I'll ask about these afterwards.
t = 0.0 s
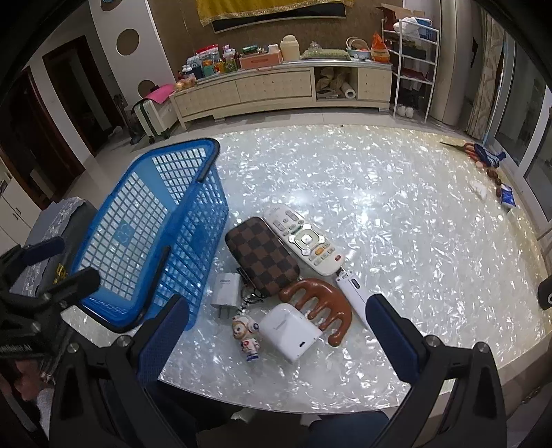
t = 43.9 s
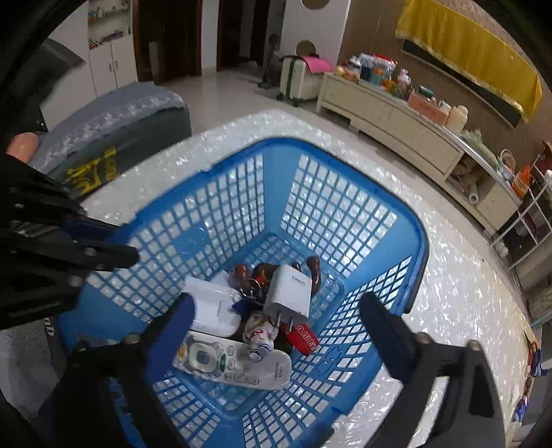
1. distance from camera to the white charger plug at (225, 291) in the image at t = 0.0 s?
Approximately 10.0 in.
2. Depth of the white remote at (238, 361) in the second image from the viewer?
Close to 6.5 in.
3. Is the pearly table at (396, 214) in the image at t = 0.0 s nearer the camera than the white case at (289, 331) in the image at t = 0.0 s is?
No
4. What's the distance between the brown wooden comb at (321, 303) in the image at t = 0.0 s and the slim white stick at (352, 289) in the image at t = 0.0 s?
Approximately 1.7 in.
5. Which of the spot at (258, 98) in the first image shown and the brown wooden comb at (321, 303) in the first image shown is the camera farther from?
That's the spot at (258, 98) in the first image shown.
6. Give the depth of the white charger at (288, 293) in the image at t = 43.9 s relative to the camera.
Somewhere near 6.8 in.
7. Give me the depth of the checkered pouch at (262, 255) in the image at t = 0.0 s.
The depth is 10.5 in.
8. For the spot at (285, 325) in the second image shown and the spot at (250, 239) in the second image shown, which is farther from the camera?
The spot at (250, 239) in the second image shown is the farther one.
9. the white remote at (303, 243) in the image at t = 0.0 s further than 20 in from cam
No
